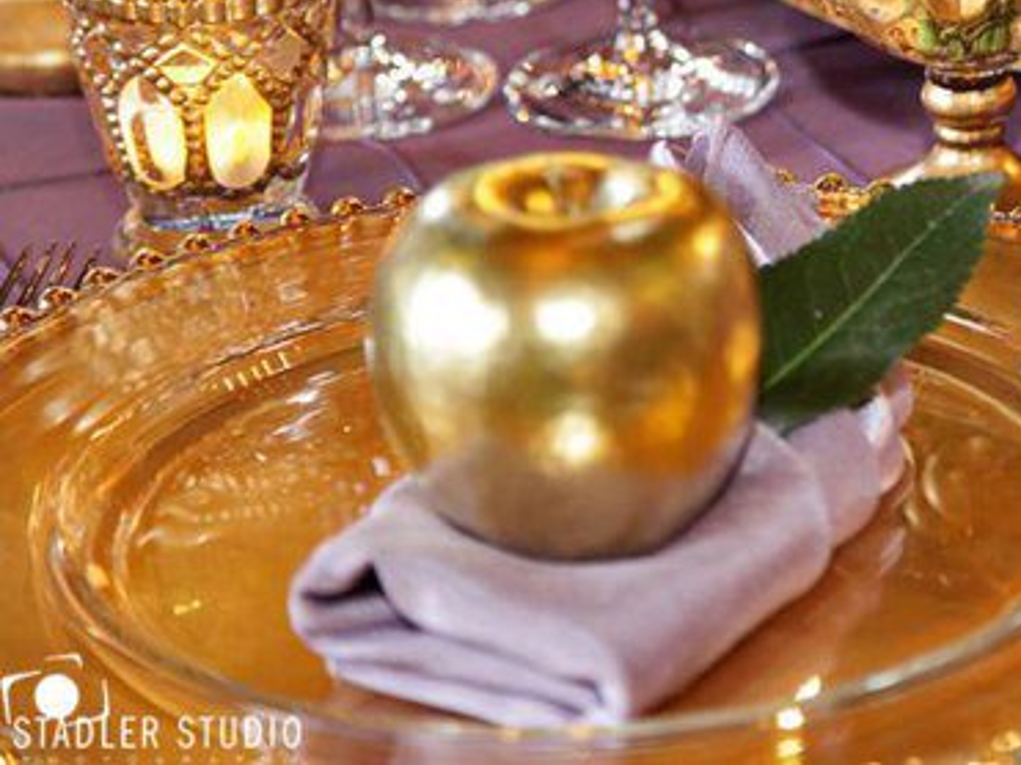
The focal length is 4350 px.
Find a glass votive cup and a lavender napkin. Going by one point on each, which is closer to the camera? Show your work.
Glass votive cup: at (202, 64), depth: about 114.5 cm
Lavender napkin: at (604, 609), depth: about 89.7 cm
Compare the depths: 89.7 < 114.5
Answer: lavender napkin
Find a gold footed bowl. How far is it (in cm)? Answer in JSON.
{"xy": [950, 20], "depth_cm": 113.7}
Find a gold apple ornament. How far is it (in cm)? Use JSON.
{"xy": [568, 350], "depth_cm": 88.7}
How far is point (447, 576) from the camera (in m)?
0.900
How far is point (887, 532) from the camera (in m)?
0.962
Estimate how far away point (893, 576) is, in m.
0.945
